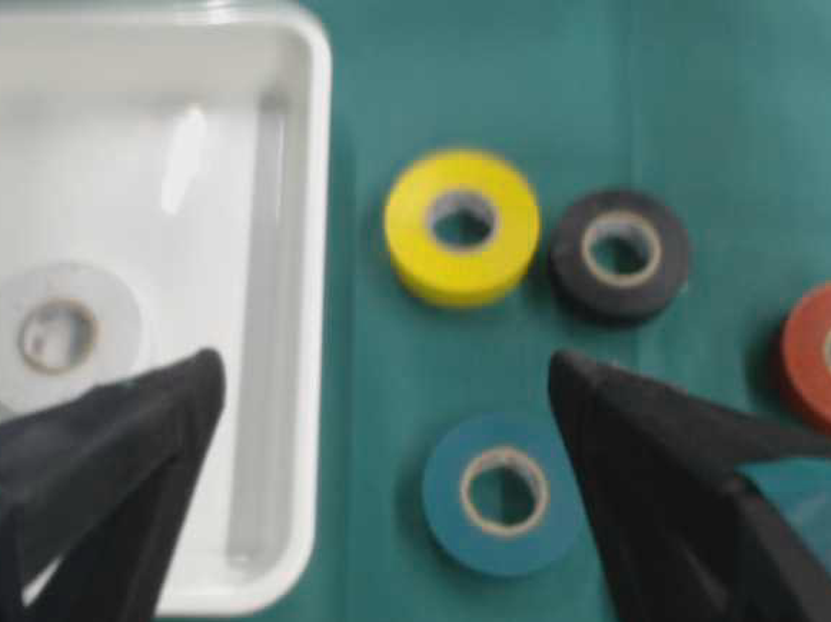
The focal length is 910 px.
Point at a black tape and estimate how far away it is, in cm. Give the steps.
Position in the image: (637, 296)
Endpoints: (564, 217), (675, 292)
Size in the image = sqrt((675 - 564)^2 + (292 - 217)^2) = 134 px
Real size ≈ 6.3 cm
Depth = focal length * real size / size in the image = 910 * 6.3 / 134 = 42.8 cm
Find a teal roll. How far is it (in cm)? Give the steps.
Position in the image: (512, 442)
Endpoints: (475, 419), (526, 574)
Size in the image = sqrt((526 - 475)^2 + (574 - 419)^2) = 163 px
Real size ≈ 6.9 cm
Depth = focal length * real size / size in the image = 910 * 6.9 / 163 = 38.5 cm
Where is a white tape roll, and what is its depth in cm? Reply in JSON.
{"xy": [62, 332], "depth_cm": 42.5}
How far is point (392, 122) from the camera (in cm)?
48.0
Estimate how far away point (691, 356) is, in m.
0.432
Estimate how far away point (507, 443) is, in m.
0.399
